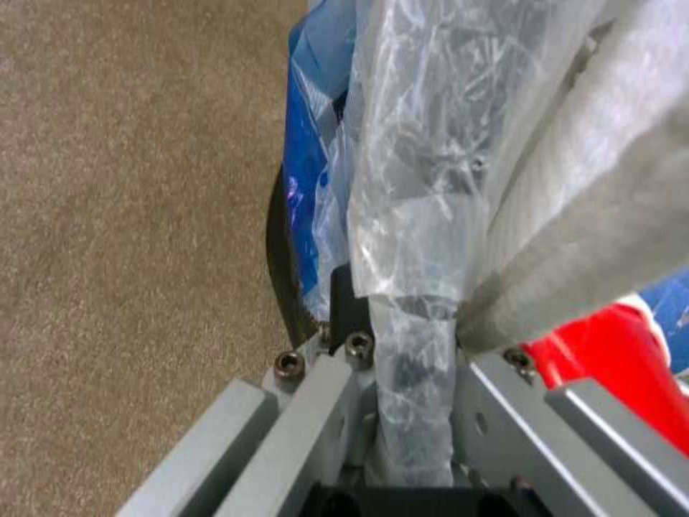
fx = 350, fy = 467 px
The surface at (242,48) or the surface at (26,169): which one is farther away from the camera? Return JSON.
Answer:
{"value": "surface at (242,48)"}
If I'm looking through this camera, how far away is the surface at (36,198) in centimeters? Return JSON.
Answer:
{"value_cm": 30.8}
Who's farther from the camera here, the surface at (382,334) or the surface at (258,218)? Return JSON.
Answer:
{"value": "surface at (258,218)"}
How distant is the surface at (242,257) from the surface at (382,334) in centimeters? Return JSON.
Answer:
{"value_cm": 31.0}
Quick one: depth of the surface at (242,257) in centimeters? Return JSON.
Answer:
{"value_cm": 37.6}
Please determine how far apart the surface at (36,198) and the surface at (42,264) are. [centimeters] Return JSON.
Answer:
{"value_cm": 4.7}
